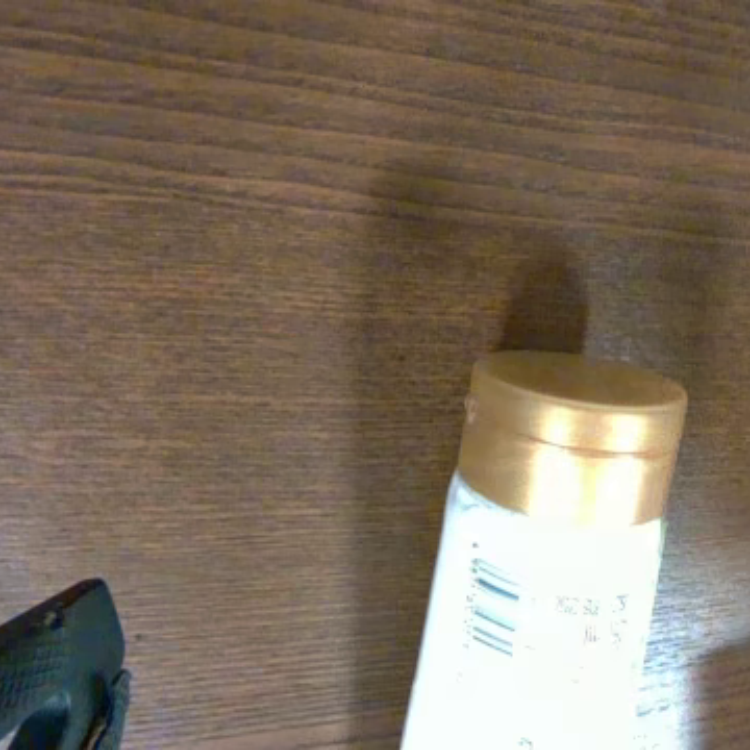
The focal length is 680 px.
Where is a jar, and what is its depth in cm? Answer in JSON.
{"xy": [534, 644], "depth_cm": 14.4}
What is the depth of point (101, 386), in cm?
15.3
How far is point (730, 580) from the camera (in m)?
0.21
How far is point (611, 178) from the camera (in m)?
0.17
